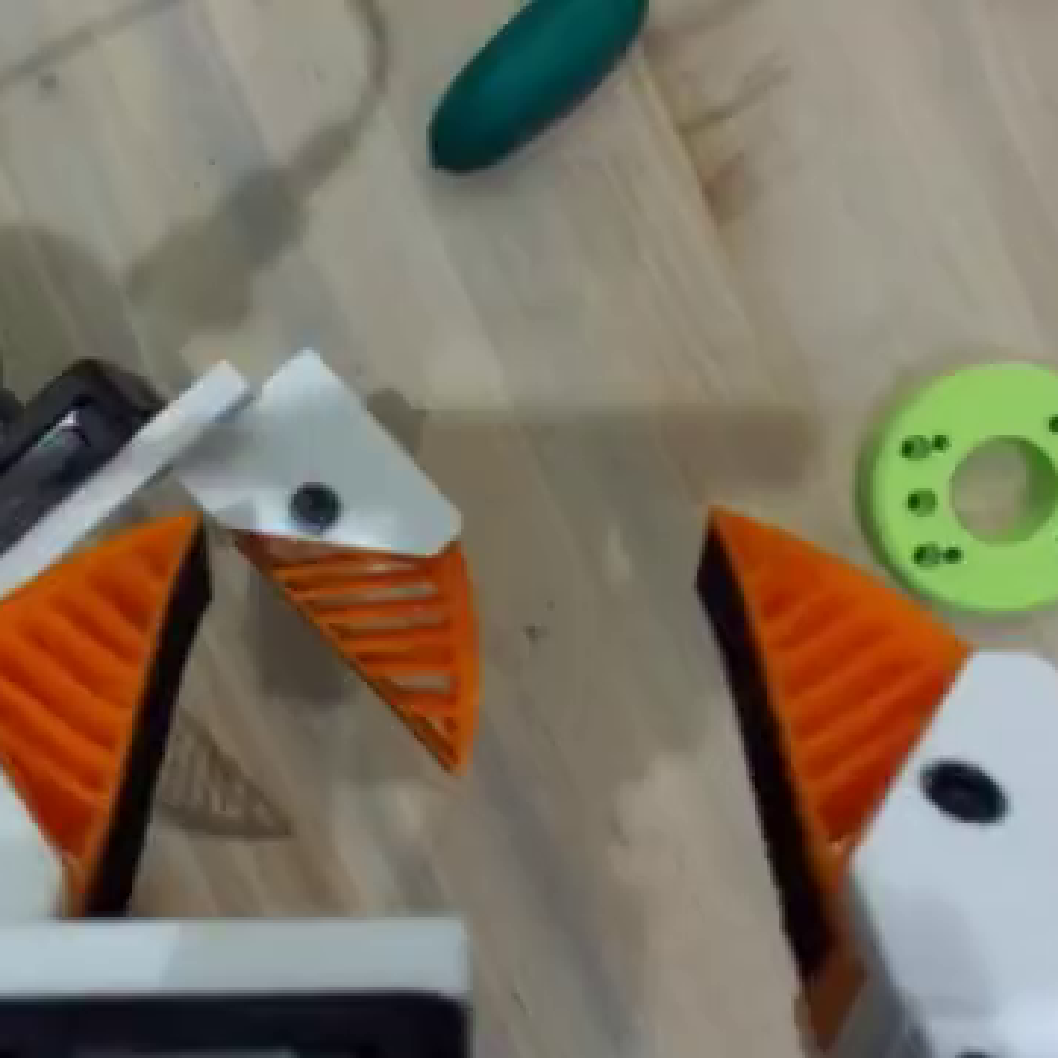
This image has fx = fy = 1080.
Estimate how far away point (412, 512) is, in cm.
23.2
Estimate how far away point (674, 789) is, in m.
0.409
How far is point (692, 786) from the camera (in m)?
0.409
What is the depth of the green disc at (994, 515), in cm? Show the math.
Physical size ~ 8.7 cm
Edges: (994, 365), (994, 612)
Size in pixels = 612 - 365 = 247 px
Distance = focal length * physical size / size in pixels = 1080 * 8.7 / 247 = 38.0 cm
